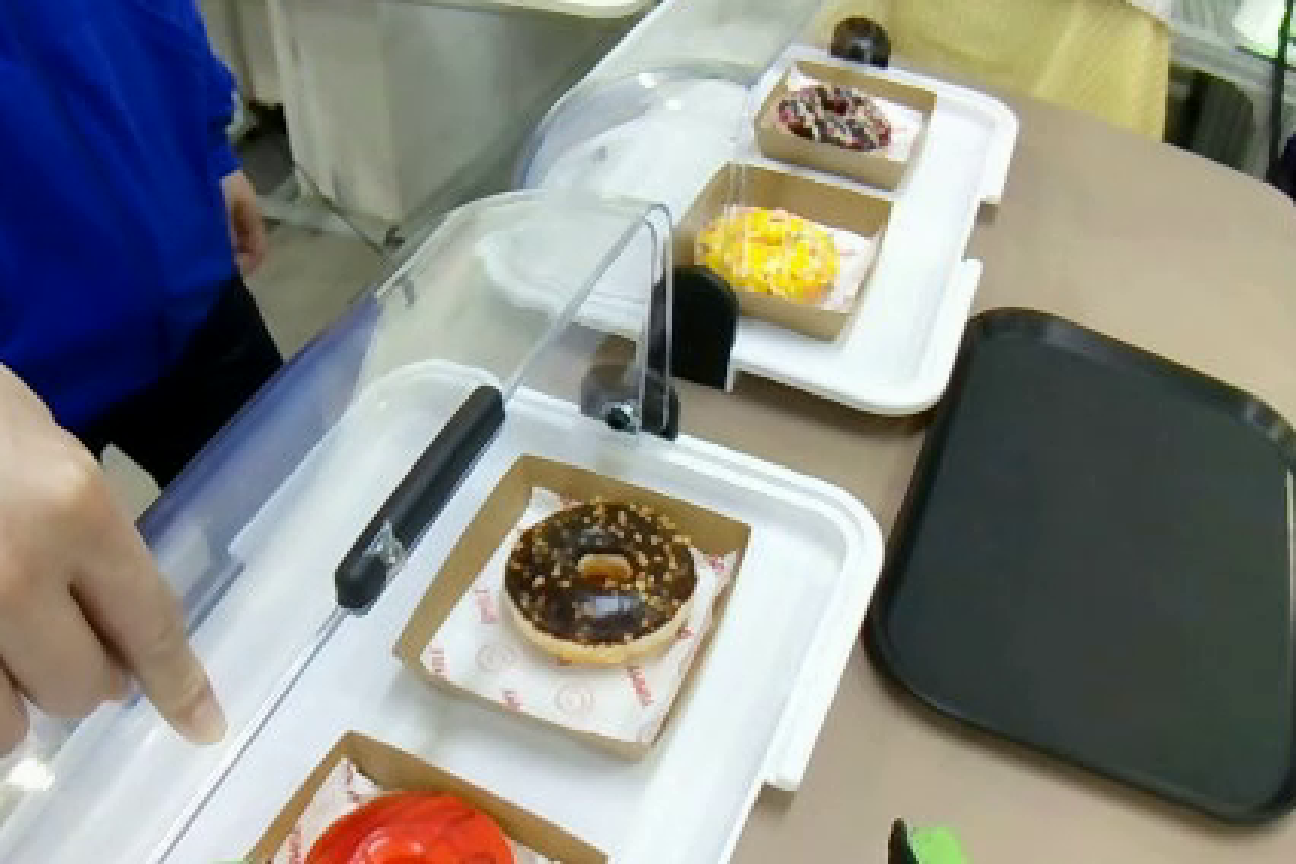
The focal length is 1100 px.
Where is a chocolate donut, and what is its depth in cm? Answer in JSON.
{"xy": [603, 570], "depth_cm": 53.4}
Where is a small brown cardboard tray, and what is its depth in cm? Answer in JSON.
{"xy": [393, 768], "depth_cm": 47.0}
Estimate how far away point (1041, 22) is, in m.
1.232
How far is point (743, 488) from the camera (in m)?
0.579
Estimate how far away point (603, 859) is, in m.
0.430
